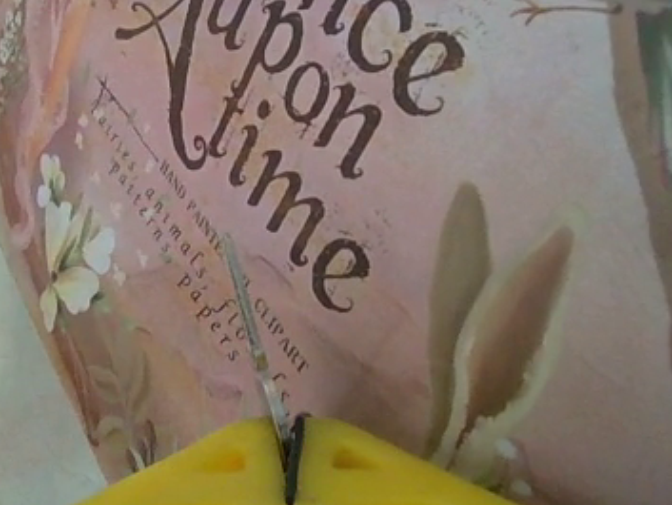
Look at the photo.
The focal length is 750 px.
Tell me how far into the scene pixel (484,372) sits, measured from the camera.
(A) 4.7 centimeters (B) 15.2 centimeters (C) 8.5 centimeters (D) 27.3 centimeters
(C)
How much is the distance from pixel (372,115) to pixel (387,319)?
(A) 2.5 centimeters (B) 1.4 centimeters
(A)
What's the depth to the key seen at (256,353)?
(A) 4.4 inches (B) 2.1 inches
(A)
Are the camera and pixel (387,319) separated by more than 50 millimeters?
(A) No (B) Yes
(B)
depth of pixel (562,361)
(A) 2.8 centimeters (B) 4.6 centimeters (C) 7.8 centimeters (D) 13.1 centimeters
(C)
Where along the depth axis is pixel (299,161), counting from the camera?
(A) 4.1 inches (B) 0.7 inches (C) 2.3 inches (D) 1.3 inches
(A)
